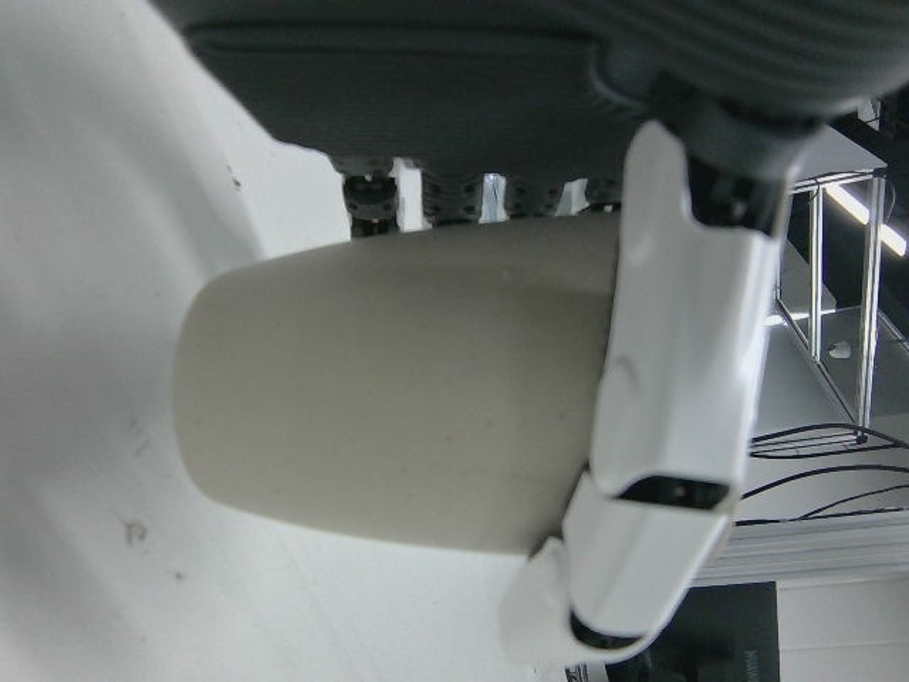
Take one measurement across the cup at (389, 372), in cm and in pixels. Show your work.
Actual size ≈ 5.9 cm
Edges: (374, 537), (403, 234)
Size in the image = sqrt((403 - 374)^2 + (537 - 234)^2) = 304 px
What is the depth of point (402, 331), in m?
0.115
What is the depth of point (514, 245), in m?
0.119
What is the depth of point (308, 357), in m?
0.121
